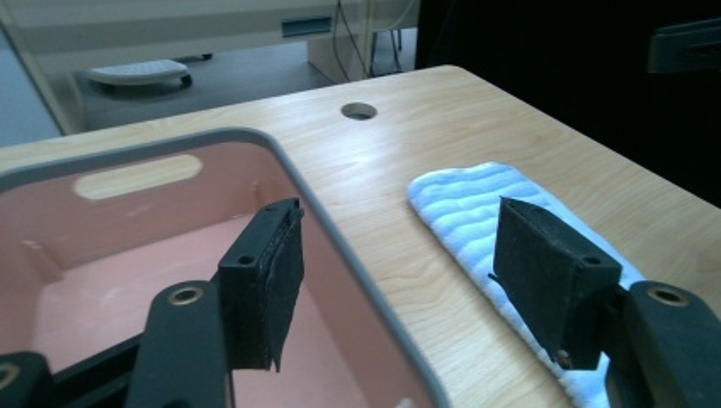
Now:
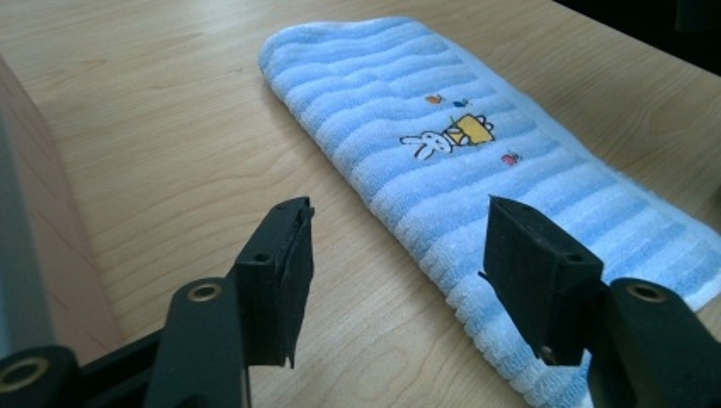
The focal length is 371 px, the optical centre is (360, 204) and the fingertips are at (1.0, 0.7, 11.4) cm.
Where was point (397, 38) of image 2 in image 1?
[501, 181]
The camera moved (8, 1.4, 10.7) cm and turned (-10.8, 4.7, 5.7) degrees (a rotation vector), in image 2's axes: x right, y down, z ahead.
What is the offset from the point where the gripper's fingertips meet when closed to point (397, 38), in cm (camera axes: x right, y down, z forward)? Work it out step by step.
Same point in image 1: (501, 181)
Lens distortion: small
Without the rotation = (501, 181) rotated by (10.8, -4.7, -5.7) degrees = (465, 98)
Shift in x = 465 - 397 = 68 px
Pixels from centre = 465 - 360 = 105 px
Depth = (focal length * move right - pixels from centre * move ahead) / shift = (371 * 8 - 105 * 10.7) / 68 = (2968 - 1123.5) / 68 = 1844.5 / 68 = 27.1 cm
Right of the camera = (x - centre x) * depth / focal length = (397 - 360) * 27.1 / 371 = 2.7 cm
Down from the camera = (y - centre y) * depth / focal length = (38 - 204) * 27.1 / 371 = -12.1 cm
Offset = (right, down, depth) - fingertips = (2.7, -12.1, 27.1) - (1.0, 0.7, 11.4) = (1.7, -12.8, 15.7) cm
Between the fingers? no
